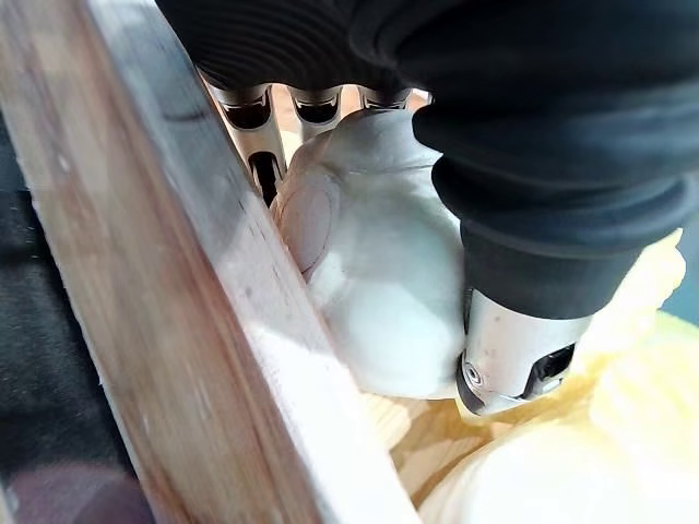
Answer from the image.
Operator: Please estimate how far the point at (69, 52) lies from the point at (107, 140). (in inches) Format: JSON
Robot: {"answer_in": 0.7}
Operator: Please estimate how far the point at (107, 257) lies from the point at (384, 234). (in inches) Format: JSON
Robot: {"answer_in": 2.3}
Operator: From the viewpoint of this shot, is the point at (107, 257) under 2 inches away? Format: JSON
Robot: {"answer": false}
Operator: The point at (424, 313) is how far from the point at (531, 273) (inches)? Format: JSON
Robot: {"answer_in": 0.9}
